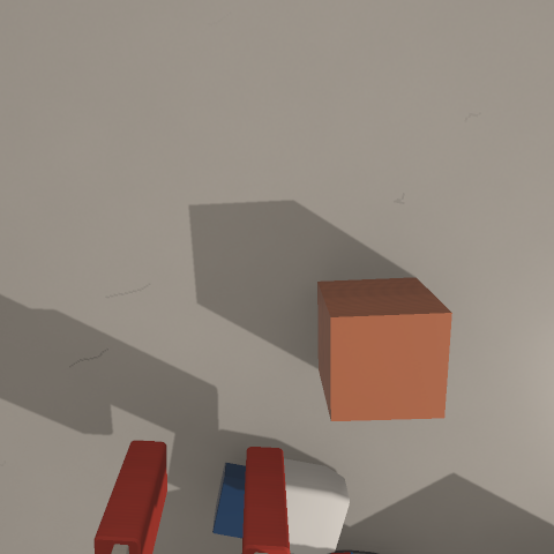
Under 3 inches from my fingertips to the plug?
Yes
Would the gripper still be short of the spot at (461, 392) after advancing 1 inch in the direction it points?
No
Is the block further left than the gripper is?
No
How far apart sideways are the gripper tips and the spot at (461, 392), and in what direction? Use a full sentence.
The lateral offset of the spot at (461, 392) from the gripper fingertips is 2.9 inches to the right.
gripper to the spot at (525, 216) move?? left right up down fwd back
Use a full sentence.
Seen from the gripper's frame, the fingertips reach the spot at (525, 216) by moving 3.3 inches to the right, 2.7 inches up and 0.7 inches forward.
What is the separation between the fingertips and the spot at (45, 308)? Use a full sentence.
The Euclidean distance from the gripper fingertips to the spot at (45, 308) is 2.5 inches.
